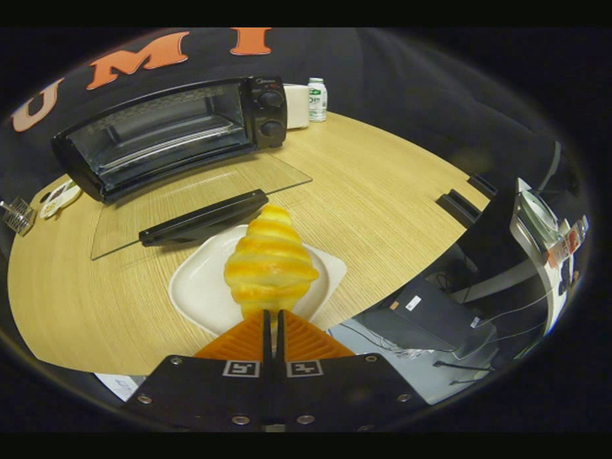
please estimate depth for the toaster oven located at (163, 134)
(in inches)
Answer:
Roughly 14.3 in.
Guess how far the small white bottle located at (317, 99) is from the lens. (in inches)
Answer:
Roughly 21.0 in.
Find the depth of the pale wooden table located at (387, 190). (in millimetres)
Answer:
Roughly 320 mm.
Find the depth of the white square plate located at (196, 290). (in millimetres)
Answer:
Roughly 194 mm.
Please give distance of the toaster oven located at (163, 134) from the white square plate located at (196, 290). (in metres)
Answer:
Roughly 0.414 m.
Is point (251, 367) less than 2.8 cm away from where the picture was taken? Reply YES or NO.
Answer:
NO.
